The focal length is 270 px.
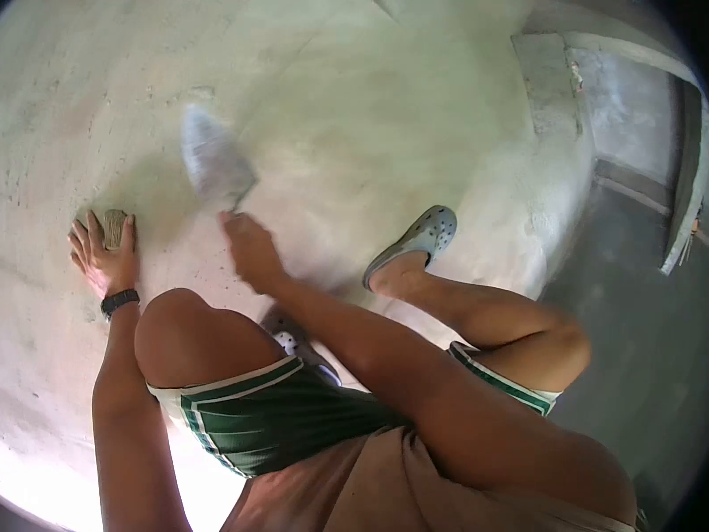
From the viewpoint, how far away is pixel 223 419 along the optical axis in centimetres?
24.1

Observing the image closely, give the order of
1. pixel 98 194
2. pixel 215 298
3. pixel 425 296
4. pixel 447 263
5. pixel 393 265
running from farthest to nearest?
pixel 447 263 → pixel 393 265 → pixel 425 296 → pixel 215 298 → pixel 98 194

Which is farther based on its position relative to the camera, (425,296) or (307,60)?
(425,296)

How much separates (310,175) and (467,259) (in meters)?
0.64

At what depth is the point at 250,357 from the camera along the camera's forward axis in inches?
11.65

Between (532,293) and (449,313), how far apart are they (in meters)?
1.35

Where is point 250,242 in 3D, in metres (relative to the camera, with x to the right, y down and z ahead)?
(-0.147, -0.035, 0.366)

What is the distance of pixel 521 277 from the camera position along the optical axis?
1.25 metres

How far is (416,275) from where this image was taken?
23.51 inches

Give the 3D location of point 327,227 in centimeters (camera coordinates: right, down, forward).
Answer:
(-5.7, -8.1, 56.6)

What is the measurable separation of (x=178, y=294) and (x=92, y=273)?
0.21 meters

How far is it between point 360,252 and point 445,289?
0.21m

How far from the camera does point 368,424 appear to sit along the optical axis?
1.054 ft

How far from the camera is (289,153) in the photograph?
0.45 metres

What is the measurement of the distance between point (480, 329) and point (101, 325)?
797 millimetres

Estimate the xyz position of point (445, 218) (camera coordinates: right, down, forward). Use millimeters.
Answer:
(235, -122, 674)

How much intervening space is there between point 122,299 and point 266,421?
31.5 cm

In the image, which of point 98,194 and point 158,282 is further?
point 158,282

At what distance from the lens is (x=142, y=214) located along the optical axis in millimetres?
369

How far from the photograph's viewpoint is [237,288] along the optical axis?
1.724 feet

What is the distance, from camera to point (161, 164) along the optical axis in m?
0.35

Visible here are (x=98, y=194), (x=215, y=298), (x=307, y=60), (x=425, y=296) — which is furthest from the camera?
(x=425, y=296)
